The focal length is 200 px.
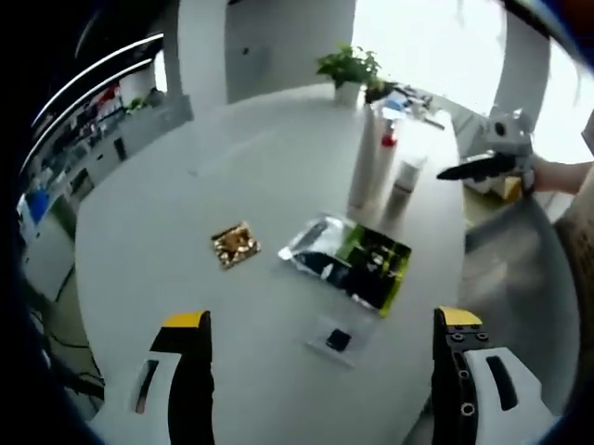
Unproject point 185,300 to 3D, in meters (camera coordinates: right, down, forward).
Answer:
(-0.175, 0.098, 0.209)

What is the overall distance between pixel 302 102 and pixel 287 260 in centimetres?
88.6

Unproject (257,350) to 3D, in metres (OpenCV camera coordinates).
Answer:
(-0.064, 0.136, 0.180)

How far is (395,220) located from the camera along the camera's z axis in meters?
0.284

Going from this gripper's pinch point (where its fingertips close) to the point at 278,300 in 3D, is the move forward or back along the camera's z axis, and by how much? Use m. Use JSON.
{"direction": "forward", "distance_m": 0.098}

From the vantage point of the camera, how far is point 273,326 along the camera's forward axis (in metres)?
0.201

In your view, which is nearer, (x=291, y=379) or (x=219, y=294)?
(x=291, y=379)

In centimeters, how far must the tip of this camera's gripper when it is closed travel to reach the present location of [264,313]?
11.6

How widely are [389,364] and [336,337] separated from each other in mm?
71

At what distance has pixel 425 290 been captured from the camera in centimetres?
23.1

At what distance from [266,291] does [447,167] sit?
1.894ft

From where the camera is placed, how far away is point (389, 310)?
8.47 inches

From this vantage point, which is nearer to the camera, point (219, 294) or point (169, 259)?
point (219, 294)

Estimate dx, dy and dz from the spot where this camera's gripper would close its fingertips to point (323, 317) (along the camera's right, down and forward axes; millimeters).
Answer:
(12, 53, 86)

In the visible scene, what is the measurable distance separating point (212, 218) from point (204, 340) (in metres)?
0.273

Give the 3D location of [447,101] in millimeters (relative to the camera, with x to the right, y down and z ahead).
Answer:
(1346, -1285, 1347)

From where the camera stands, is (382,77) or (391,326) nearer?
(391,326)

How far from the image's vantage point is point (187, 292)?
8.56 inches

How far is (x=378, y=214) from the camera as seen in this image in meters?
0.323

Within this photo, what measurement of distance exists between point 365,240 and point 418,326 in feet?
0.471

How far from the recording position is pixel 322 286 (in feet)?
0.777

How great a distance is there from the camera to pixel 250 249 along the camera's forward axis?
0.879ft

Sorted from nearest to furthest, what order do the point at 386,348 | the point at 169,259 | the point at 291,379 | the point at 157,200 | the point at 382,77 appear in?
1. the point at 291,379
2. the point at 386,348
3. the point at 169,259
4. the point at 157,200
5. the point at 382,77

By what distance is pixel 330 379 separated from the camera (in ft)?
0.532

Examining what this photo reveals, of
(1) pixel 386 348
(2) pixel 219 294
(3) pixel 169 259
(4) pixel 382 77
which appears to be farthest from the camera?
(4) pixel 382 77

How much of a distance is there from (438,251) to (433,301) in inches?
3.57

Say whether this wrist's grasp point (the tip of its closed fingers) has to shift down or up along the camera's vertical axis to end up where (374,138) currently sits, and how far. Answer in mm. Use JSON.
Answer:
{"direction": "up", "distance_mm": 153}
